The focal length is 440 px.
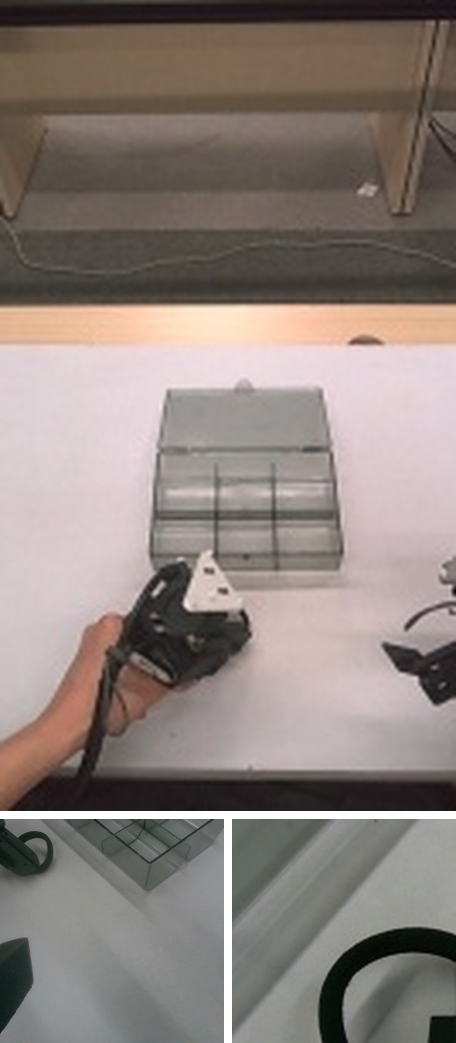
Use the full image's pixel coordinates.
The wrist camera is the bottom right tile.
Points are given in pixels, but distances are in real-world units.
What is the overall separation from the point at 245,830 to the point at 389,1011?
73mm

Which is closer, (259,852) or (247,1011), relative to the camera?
(247,1011)

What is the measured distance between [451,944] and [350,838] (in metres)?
0.048

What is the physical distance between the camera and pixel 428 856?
0.130 meters

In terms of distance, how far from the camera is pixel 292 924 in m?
0.129

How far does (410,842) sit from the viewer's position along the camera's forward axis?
133 mm

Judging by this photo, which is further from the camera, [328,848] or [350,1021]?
[328,848]

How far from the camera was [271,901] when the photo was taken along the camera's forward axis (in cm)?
13.4

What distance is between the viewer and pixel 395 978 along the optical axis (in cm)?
11.5

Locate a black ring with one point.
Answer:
(369,984)

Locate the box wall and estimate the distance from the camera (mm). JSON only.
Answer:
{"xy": [236, 962], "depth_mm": 128}

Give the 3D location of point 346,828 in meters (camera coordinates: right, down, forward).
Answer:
(0.002, -0.031, 0.140)

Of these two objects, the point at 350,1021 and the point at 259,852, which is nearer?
the point at 350,1021

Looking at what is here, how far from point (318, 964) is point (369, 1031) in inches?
0.92

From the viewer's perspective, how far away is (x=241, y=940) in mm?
131

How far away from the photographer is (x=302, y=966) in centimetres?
12.3

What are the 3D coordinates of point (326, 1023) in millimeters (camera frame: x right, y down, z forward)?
(-4, 21, 104)

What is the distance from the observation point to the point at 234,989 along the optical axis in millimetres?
124
